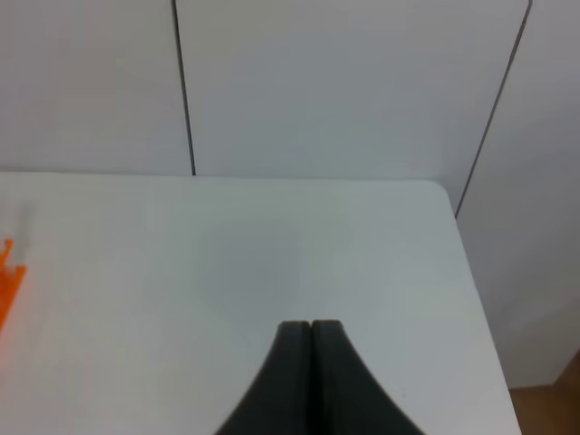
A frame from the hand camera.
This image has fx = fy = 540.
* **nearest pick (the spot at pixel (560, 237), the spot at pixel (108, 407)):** The spot at pixel (108, 407)
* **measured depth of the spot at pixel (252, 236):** 27.9 in
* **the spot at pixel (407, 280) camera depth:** 26.3 in
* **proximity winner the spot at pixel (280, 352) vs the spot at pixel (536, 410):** The spot at pixel (280, 352)
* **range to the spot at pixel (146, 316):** 24.2 in
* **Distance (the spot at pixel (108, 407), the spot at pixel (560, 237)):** 29.0 in
